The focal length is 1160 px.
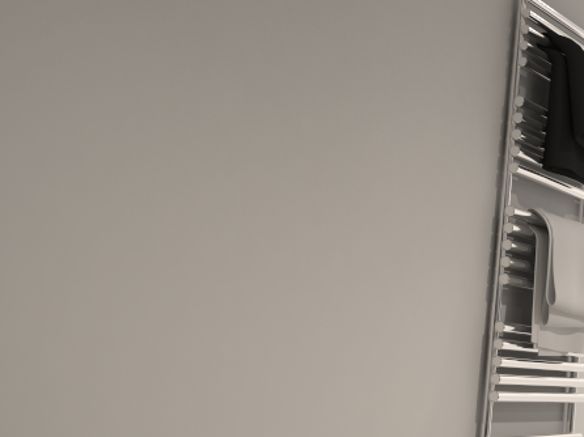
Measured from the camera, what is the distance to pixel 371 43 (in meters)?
1.97

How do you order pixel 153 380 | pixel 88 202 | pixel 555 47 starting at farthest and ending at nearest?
pixel 555 47 → pixel 153 380 → pixel 88 202

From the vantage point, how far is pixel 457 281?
226cm

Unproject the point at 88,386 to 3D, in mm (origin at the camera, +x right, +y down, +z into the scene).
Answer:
(-255, 210, 1464)

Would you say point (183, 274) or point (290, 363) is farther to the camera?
point (290, 363)

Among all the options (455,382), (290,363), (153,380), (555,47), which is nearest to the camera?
(153,380)

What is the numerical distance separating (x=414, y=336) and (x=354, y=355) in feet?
0.67

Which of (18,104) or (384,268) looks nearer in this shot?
(18,104)

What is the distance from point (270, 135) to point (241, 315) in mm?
275

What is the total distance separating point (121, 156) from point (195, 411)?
386 millimetres

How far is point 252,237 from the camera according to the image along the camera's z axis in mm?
1724

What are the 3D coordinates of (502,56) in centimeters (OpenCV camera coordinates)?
(43, -33, 238)

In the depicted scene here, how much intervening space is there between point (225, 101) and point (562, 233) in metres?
1.06

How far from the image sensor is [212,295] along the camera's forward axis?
1655mm

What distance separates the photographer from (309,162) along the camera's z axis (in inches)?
72.3

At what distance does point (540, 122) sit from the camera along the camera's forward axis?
2.55 meters

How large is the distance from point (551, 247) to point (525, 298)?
0.51 ft

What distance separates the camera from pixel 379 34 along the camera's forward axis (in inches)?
78.4

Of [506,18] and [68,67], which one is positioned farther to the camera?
[506,18]

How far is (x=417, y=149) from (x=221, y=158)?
1.84 ft

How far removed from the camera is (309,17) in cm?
182

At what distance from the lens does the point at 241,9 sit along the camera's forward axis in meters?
1.68

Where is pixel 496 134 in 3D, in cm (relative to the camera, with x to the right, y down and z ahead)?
(42, -17, 238)
